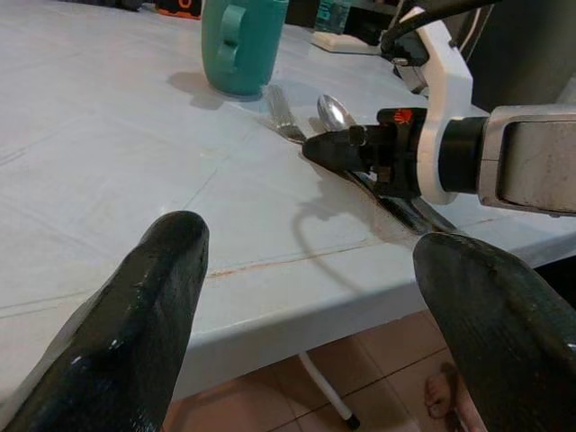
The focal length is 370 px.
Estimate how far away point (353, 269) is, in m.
0.198
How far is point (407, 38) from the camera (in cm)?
19.5
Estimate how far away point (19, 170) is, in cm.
20.3
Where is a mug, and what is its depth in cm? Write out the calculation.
Pixel: (238, 45)
Opposite edges: (201, 37), (276, 50)
Size in the image = √((276 - 201)² + (50 - 37)²) = 76 px
Actual size ≈ 7.2 cm
Depth = focal length × actual size / size in the image = 370 × 7.2 / 76 = 35.1 cm
